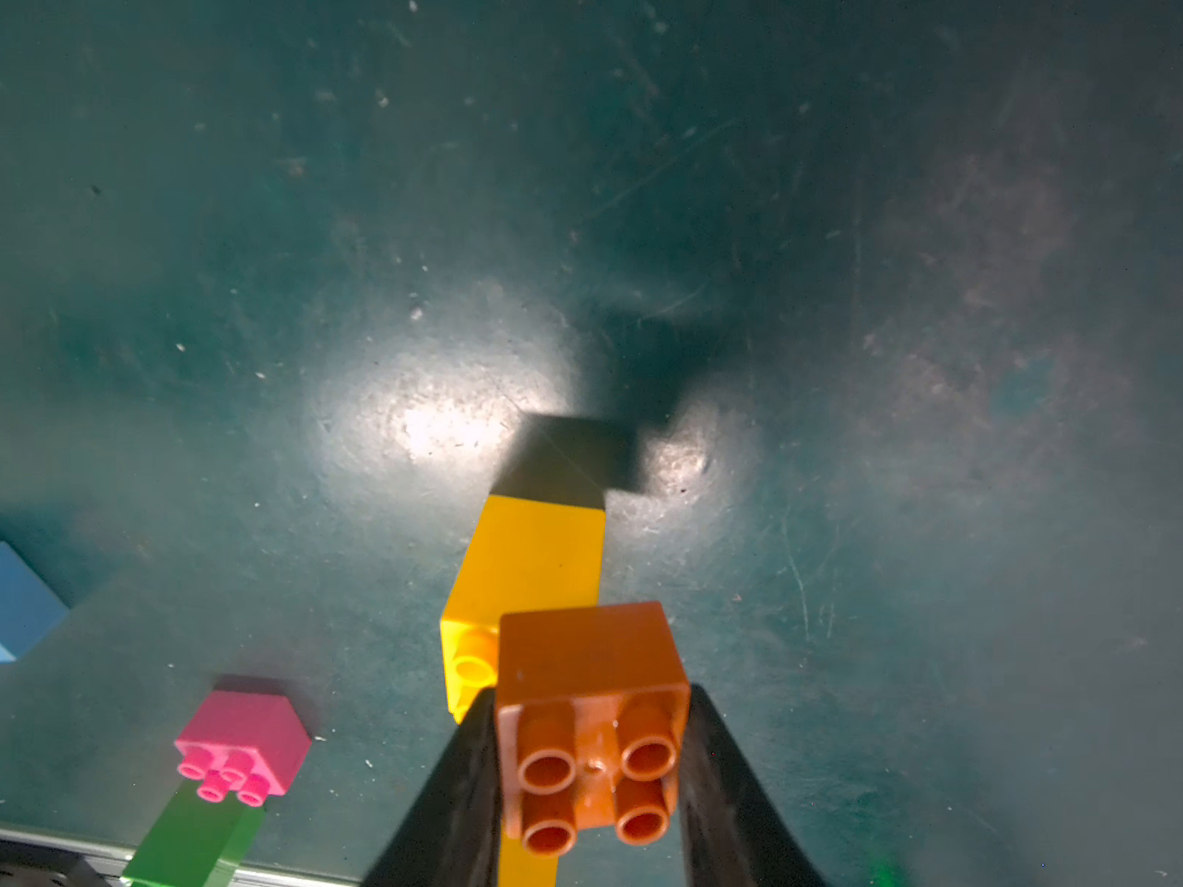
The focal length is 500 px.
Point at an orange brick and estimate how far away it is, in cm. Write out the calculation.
Position in the image: (593, 685)
Opposite edges: (498, 737), (685, 723)
Size in the image = √((685 − 498)² + (737 − 723)²) = 188 px
True size ≈ 2.9 cm
Depth = focal length × true size ÷ size in the image = 500 × 2.9 ÷ 188 = 7.7 cm
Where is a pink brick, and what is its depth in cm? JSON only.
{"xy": [243, 743], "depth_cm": 18.0}
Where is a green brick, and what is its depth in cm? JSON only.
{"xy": [194, 848], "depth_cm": 21.2}
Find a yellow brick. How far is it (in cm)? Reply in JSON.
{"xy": [534, 549], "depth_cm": 12.0}
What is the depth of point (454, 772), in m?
0.076
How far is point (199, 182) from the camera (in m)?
0.104
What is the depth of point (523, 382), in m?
0.118
